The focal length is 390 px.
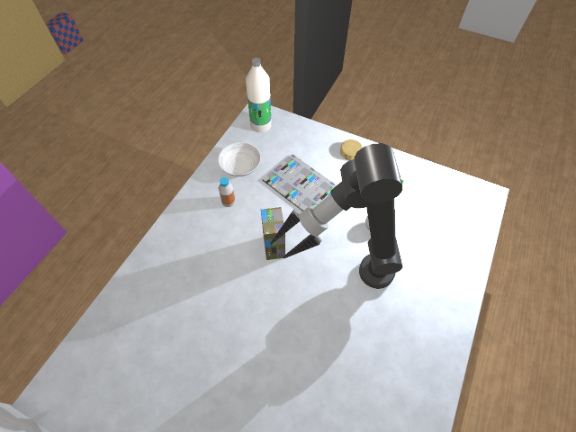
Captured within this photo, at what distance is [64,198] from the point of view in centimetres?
248.6

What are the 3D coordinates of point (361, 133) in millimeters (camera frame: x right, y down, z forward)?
(519, -583, 2790)

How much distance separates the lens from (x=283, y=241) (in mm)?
1221

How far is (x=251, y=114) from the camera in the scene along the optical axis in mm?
1555

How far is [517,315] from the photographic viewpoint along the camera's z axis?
2101mm

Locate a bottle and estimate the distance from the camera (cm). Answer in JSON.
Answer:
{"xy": [226, 193], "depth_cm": 135.3}

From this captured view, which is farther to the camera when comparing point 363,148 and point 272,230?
point 272,230

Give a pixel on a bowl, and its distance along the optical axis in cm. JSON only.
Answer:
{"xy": [239, 158], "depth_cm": 154.1}

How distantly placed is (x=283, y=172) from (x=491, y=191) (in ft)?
2.56

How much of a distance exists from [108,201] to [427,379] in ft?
6.94

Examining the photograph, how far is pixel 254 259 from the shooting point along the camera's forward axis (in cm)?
131.7

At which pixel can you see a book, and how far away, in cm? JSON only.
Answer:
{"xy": [299, 183], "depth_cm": 147.2}

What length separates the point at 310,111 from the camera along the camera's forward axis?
109.34 inches

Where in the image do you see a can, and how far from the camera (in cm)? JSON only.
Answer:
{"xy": [349, 148], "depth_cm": 153.0}

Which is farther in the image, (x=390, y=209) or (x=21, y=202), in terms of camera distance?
(x=21, y=202)

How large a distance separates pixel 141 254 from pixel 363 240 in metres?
0.75

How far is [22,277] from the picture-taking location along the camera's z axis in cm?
217.8

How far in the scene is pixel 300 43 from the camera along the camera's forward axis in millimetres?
2200

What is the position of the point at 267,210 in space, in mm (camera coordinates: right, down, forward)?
(-62, -18, 1212)

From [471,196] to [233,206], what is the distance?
87.5 cm

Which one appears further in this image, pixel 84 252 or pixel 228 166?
pixel 84 252
